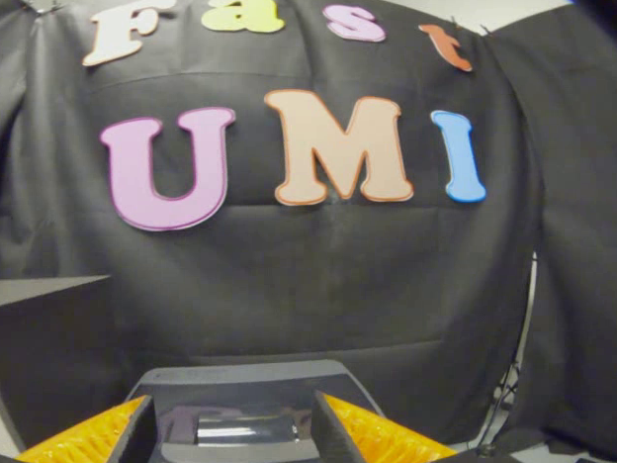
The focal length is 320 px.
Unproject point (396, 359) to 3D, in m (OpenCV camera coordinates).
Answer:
(0.236, 0.353, 0.734)

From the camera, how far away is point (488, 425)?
2.325 ft

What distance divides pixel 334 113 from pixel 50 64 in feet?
2.453

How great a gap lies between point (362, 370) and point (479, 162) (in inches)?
28.77

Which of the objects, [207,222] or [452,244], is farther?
[452,244]

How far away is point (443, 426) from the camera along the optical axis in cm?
76.7

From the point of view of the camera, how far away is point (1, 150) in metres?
0.473

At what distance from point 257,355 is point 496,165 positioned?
906 mm

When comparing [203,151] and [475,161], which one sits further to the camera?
[475,161]

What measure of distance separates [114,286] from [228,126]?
0.477 metres

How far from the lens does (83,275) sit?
1.880ft

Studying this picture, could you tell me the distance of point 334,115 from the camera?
2.408 ft

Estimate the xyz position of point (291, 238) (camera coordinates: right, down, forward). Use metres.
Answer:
(-0.036, 0.018, 0.691)

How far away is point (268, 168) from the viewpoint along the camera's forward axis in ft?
2.247

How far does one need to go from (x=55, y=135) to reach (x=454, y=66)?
117.2 centimetres

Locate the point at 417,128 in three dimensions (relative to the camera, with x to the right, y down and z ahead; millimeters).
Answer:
(300, -318, 796)

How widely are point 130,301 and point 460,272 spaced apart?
819 millimetres

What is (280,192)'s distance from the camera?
0.683m

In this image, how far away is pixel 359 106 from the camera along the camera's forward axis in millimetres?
748

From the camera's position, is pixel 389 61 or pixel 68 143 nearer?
pixel 68 143

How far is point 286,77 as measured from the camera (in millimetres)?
714
